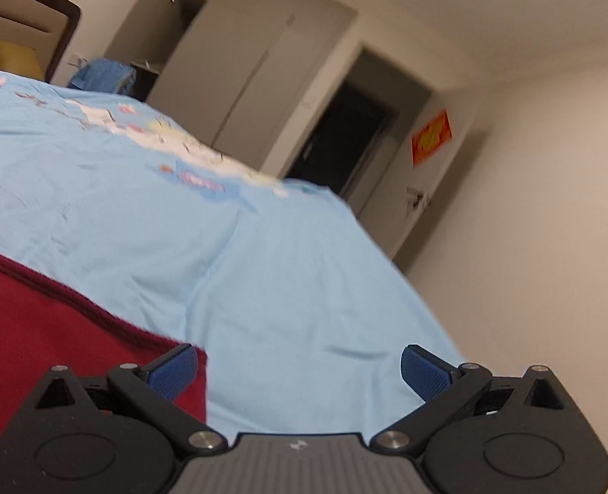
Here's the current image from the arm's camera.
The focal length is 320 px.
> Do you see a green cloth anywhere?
no
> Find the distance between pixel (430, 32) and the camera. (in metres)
Its depth is about 2.47 m.
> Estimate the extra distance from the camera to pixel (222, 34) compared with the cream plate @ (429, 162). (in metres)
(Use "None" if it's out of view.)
None
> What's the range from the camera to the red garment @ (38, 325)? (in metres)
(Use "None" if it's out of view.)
Depth: 0.13 m.
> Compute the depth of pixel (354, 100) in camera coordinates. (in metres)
Depth: 4.03 m.
